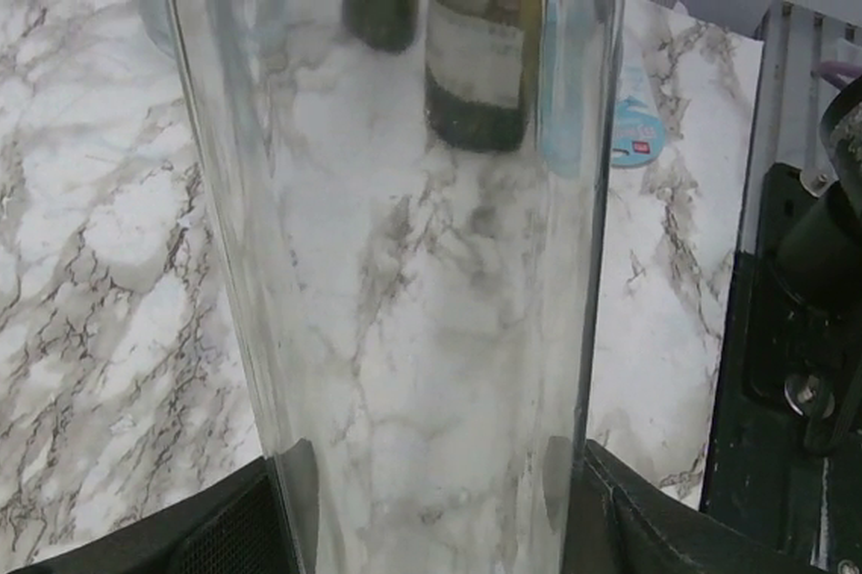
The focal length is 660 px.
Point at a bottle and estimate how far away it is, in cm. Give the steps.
Pixel: (479, 52)
Edges: (426, 75), (537, 75)
Span in pixels = 537 − 426 = 111 px
Actual span ≈ 1.2 cm
Distance = focal length × actual span ÷ span in pixels = 660 × 1.2 ÷ 111 = 7.1 cm
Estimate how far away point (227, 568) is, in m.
0.096
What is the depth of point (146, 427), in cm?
30.2
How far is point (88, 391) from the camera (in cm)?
30.6
